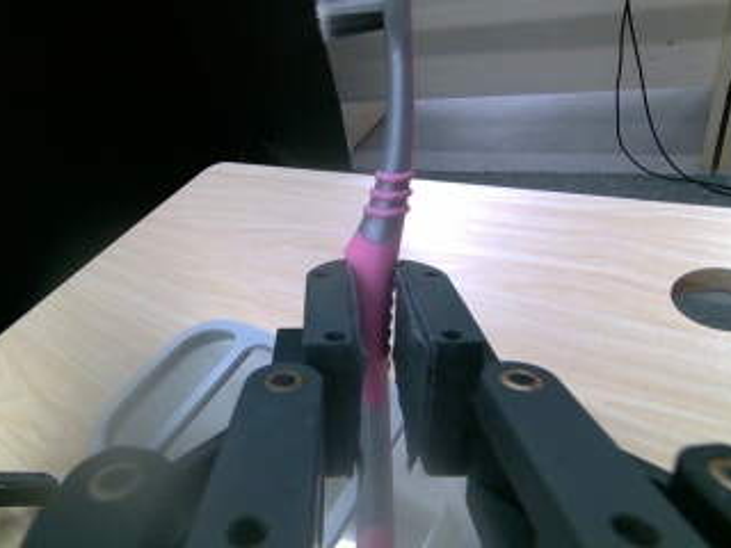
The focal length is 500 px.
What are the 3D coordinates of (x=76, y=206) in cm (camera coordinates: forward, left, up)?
(95.1, 58.0, 13.5)

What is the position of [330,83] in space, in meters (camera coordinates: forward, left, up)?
(1.401, 0.103, 0.541)

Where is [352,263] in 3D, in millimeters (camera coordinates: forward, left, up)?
(107, 3, 2)

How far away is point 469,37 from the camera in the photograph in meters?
1.39

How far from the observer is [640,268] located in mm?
327

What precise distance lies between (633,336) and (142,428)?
26.2 centimetres

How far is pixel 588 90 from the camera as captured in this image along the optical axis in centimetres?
134.6

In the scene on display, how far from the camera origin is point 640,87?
1288 millimetres

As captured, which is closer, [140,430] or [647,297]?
[140,430]

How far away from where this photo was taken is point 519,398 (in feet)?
0.22

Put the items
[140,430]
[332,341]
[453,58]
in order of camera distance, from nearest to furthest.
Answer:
[332,341], [140,430], [453,58]

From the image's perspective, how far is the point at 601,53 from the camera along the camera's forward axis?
50.00 inches

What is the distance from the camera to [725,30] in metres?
1.14

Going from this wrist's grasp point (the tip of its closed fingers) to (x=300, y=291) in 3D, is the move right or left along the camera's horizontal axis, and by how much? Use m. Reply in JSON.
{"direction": "left", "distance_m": 0.053}

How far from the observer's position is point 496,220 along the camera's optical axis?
0.40m

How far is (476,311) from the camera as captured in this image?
33.5cm

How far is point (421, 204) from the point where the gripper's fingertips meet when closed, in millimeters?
342

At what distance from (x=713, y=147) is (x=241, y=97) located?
1192 mm

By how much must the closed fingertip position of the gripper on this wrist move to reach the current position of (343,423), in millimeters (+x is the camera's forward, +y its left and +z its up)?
(-33, 4, -18)

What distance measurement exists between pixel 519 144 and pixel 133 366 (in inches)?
56.70

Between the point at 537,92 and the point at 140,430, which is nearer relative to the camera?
the point at 140,430

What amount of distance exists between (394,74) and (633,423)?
231 mm

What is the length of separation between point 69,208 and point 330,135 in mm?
769

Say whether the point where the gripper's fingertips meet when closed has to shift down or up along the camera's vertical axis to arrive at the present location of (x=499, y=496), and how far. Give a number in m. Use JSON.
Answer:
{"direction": "down", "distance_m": 0.025}

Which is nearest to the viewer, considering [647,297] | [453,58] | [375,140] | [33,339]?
[647,297]

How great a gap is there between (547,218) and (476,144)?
1.34 m
